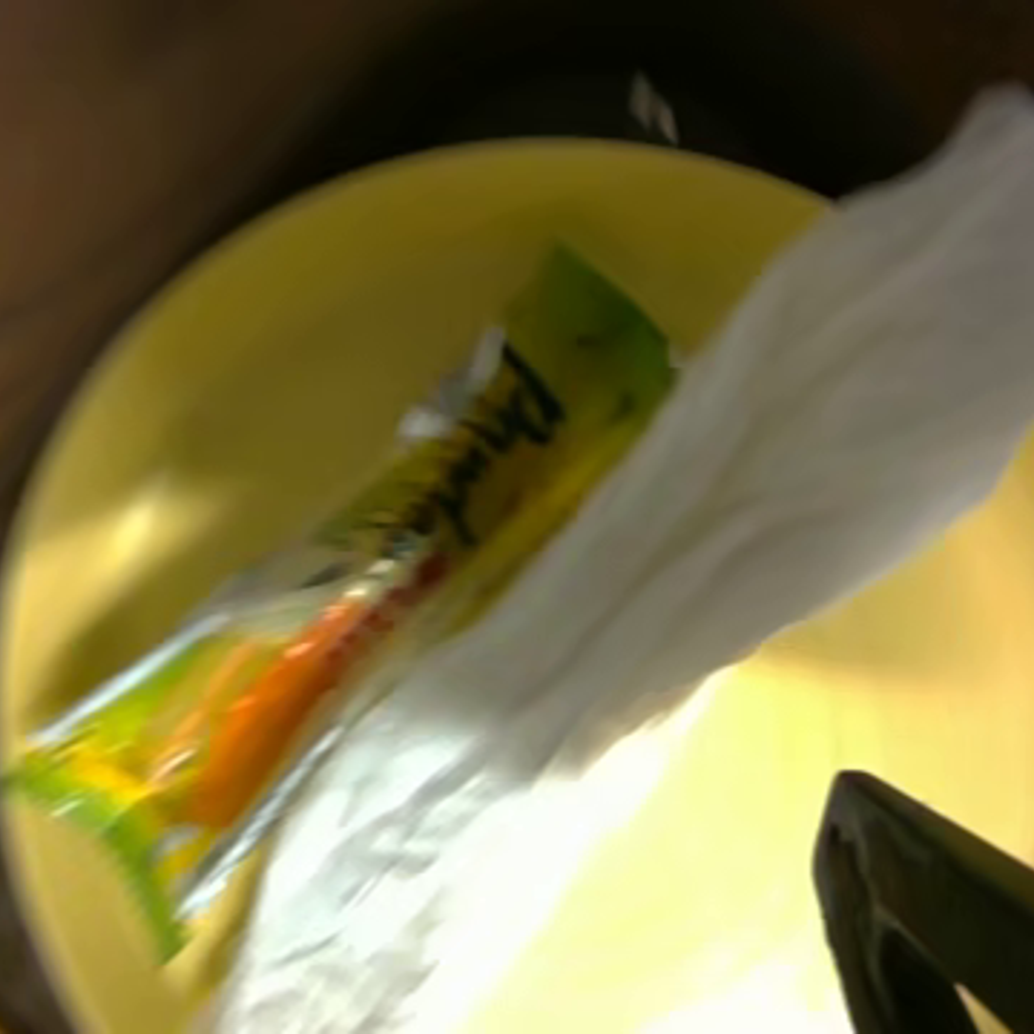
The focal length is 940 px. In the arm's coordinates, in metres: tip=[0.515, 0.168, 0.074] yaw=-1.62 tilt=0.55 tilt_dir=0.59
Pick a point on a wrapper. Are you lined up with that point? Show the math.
Wrapper: pixel (337, 621)
Where the gripper would land: (480, 760)
Gap right in the image: about -0.025 m
Gap up in the image: about 0.017 m
Image right, in the arm's axes = (cos(yaw), sin(yaw)) = (cos(-1.62), sin(-1.62)) = (-0.049, -0.999)
Image up, in the arm's axes = (-sin(yaw), cos(yaw)) = (0.999, -0.049)
Move = gap right * image right + gap up * image up = -0.025 * (-0.049, -0.999) + 0.017 * (0.999, -0.049) = (0.018, 0.024) m
New position = tip + move = (0.515, 0.168) + (0.018, 0.024) = (0.533, 0.192) m
Length of the move = sqrt(0.018^2 + 0.024^2) = 0.030 m
Lined up (within 0.02 m)? 0.030 >= 0.02, so no
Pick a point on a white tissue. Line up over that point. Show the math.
White tissue: pixel (825, 403)
Where the gripper would land: (480, 760)
Gap right in the image: about 0.045 m
Gap up in the image: about 0.048 m
Image right, in the arm's axes = (cos(yaw), sin(yaw)) = (cos(-1.62), sin(-1.62)) = (-0.049, -0.999)
Image up, in the arm's axes = (-sin(yaw), cos(yaw)) = (0.999, -0.049)
Move = gap right * image right + gap up * image up = 0.045 * (-0.049, -0.999) + 0.048 * (0.999, -0.049) = (0.046, -0.047) m
New position = tip + move = (0.515, 0.168) + (0.046, -0.047) = (0.561, 0.121) m
Length of the move = sqrt(0.046^2 + (-0.047)^2) = 0.066 m
Lined up before moving (within 0.02 m)? 0.066 >= 0.02, so no
